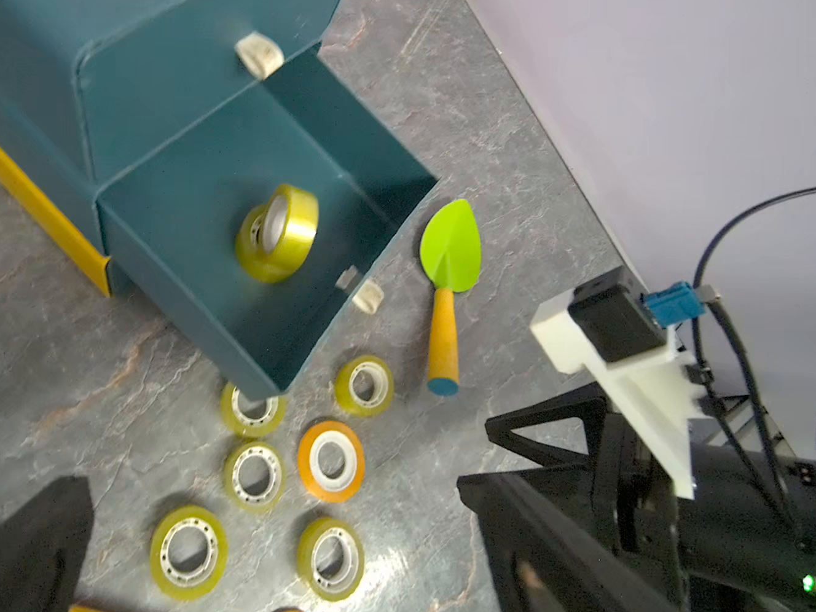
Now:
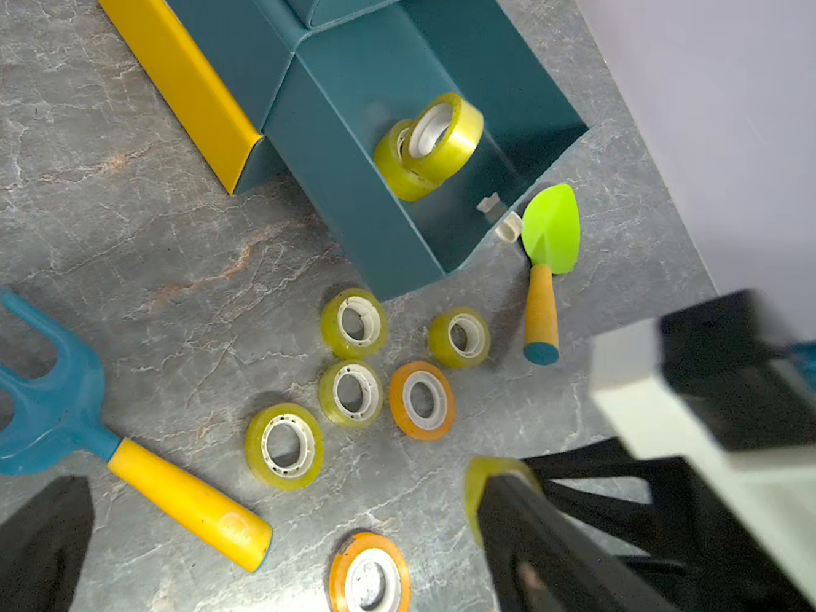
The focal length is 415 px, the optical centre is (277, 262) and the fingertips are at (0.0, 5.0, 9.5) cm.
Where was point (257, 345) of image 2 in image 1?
[154, 448]
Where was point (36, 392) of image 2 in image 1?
out of view
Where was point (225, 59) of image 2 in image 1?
[52, 196]
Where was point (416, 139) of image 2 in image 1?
[266, 231]
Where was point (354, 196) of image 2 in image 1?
[193, 320]
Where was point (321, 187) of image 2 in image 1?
[167, 307]
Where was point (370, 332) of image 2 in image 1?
[269, 407]
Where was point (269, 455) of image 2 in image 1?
[172, 564]
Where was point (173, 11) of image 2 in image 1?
[1, 147]
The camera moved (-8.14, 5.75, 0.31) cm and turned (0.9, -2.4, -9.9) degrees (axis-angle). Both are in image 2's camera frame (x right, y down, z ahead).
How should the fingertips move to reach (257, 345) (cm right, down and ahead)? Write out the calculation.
Same point in image 1: (154, 448)
Lens distortion: small
With the camera's turn undone = (154, 448) rotated by (-0.9, 2.4, 9.9) degrees = (142, 431)
Disparity in x = 142 - 257 = -115 px
Pixels from centre = 142 - 277 = -135 px
Depth = (focal length * move right - pixels from centre * move ahead) / disparity = (415 * (-8.14) - (-135) * 0.31) / (-115) = (-3378.1 - (-41.85)) / (-115) = -3336.25 / (-115) = 29.0 cm
Right of the camera: about -1.4 cm
Down from the camera: about 5.4 cm
From the fingertips = (right, down, depth) - fingertips = (-1.4, 5.4, 29.0) - (0.0, 5.0, 9.5) = (-1.4, 0.4, 19.5) cm
Would closing now pinch that exact spot? no
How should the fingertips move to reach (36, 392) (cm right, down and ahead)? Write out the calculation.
Same point in image 1: out of view, so can't triangulate
Depth by eye: about 22.4 cm
Right of the camera: about -13.1 cm
Down from the camera: about 6.6 cm
From the fingertips = (right, down, depth) - fingertips = (-13.1, 6.6, 22.4) - (0.0, 5.0, 9.5) = (-13.1, 1.6, 12.9) cm
Would closing now pinch that exact spot? no
